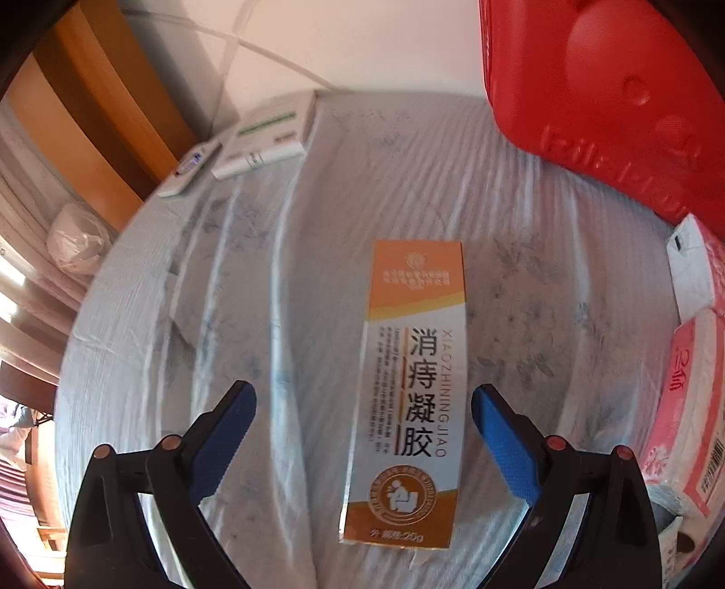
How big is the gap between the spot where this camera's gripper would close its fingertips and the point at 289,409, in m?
0.040

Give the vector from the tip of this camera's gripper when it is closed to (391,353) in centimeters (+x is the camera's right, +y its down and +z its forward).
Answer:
(1.3, -1.5, -1.6)

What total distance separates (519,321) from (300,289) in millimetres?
127

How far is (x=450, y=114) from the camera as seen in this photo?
22.6cm

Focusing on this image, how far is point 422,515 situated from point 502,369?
81 mm

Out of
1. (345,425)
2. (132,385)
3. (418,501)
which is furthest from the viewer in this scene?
(132,385)

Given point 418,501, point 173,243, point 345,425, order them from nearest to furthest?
point 418,501, point 345,425, point 173,243

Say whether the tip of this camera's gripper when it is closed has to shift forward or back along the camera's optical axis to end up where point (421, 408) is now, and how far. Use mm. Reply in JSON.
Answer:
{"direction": "back", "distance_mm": 28}

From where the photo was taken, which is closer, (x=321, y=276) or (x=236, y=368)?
(x=236, y=368)

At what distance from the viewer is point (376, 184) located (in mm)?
194

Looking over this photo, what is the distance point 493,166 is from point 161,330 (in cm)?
29.1

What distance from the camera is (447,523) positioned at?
79 millimetres

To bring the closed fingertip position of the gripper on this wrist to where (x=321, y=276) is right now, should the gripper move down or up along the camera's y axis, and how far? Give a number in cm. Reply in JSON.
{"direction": "up", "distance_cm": 5.3}

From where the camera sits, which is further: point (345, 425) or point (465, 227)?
point (465, 227)

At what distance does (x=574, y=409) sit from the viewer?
4.24 inches

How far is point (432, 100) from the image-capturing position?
245mm

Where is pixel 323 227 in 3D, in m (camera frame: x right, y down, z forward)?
(-0.025, -0.053, 0.182)

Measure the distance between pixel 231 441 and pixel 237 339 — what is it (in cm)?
8.0

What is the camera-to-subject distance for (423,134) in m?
0.215

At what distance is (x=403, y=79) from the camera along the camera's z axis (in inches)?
9.96

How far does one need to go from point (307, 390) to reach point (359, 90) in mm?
352

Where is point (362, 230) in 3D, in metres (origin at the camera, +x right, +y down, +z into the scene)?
(0.001, -0.049, 0.177)

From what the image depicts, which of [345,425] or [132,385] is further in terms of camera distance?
[132,385]

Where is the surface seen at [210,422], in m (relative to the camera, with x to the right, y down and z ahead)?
(-0.050, 0.039, 0.077)

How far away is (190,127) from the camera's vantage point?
333 millimetres

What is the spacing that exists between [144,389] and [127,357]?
0.046 m

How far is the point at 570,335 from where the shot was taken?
0.124m
